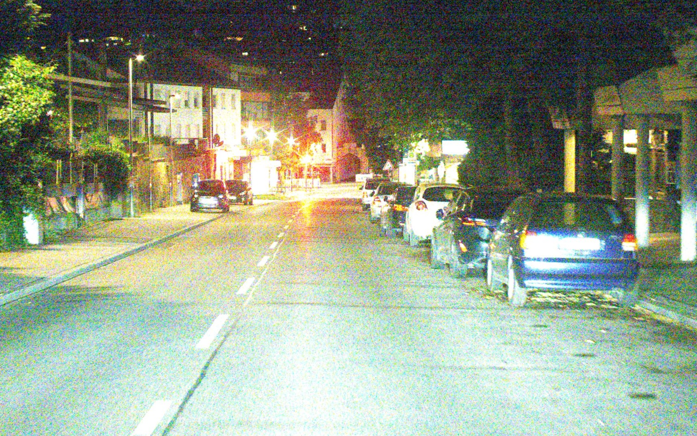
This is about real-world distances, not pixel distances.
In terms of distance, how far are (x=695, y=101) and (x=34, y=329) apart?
16318mm

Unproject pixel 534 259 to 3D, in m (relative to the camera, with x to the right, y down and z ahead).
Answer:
(2.25, 0.50, 16.78)

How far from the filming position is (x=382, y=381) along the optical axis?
10427mm

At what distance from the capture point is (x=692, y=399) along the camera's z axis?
991cm

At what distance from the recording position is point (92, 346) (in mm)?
12661

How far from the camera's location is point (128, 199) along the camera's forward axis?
1979 inches

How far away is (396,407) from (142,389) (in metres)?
1.98

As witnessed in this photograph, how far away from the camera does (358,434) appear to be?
27.1 ft

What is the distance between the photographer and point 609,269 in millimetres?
16742

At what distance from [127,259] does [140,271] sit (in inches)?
160

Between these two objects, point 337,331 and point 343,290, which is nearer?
point 337,331

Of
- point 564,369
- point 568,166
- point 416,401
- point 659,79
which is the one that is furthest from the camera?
point 568,166

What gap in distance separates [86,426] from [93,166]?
114 ft

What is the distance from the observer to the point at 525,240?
55.5 feet

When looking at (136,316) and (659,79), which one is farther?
(659,79)

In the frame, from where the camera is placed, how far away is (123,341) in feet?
42.8

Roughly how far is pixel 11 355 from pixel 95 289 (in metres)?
7.65

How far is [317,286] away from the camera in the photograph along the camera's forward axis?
19.1 m

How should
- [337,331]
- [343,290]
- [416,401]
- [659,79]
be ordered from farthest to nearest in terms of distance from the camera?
[659,79], [343,290], [337,331], [416,401]

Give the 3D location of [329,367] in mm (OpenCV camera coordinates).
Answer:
(-155, 1190, 11097)

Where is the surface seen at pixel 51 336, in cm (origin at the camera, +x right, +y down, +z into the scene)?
(-297, 118, 1382)

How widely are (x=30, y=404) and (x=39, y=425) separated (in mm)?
820

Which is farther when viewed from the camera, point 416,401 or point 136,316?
point 136,316
